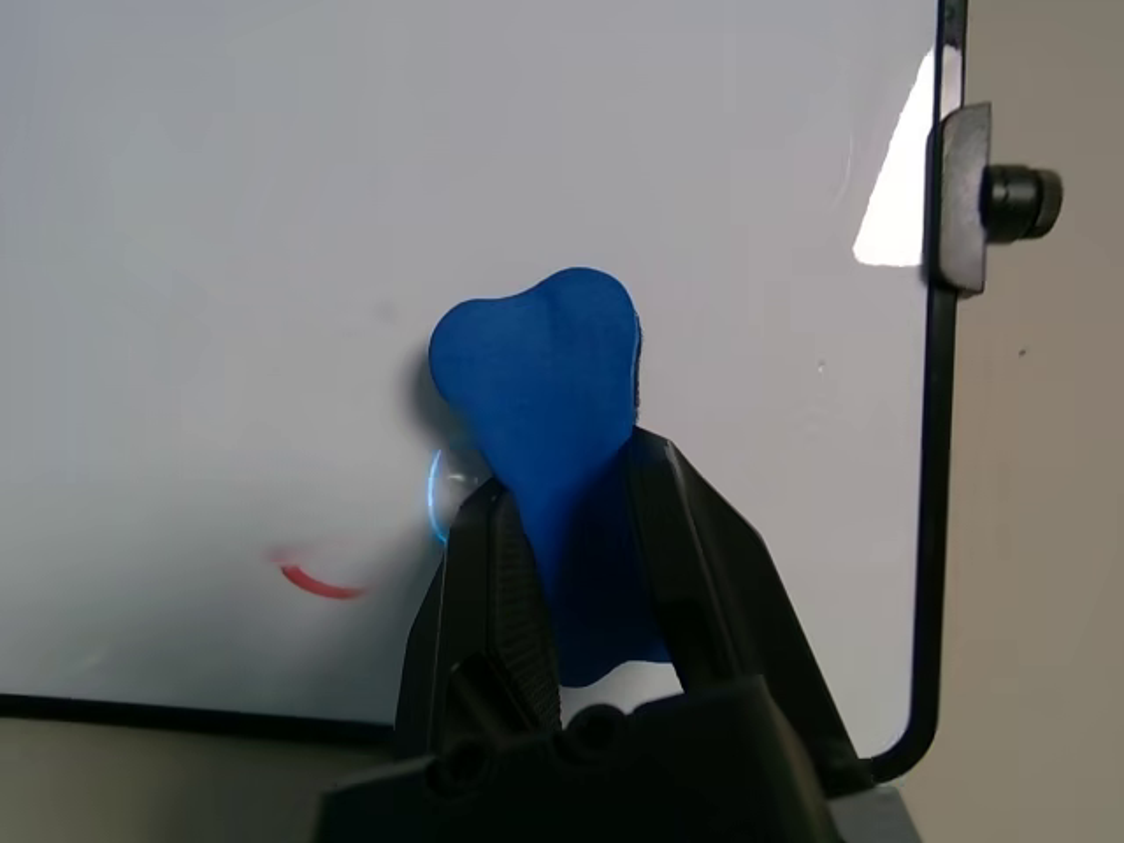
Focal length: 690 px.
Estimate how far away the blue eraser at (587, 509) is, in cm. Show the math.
Actual size: about 7.5 cm
Endpoints: (517, 294), (637, 659)
Size in pixels = sqrt((637 - 517)^2 + (659 - 294)^2) = 384 px
Depth = focal length * actual size / size in pixels = 690 * 7.5 / 384 = 13.5 cm
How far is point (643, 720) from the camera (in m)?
0.065
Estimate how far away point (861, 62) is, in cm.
15.9
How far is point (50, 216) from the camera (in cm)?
15.9
